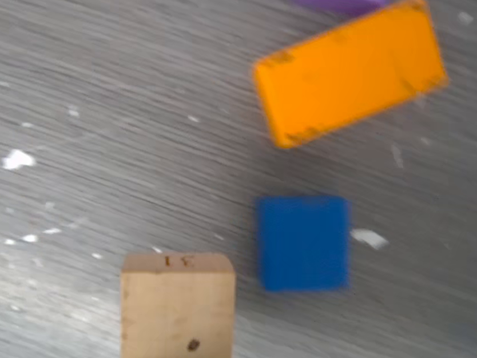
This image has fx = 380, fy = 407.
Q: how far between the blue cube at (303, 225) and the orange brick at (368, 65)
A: The vector from the blue cube at (303, 225) to the orange brick at (368, 65) has a length of 5.4 cm.
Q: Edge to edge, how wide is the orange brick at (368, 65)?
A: A grasp on the orange brick at (368, 65) requires a jaw opening of about 2.9 cm.
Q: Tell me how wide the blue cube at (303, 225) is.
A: The breadth of the blue cube at (303, 225) is about 3.1 cm.
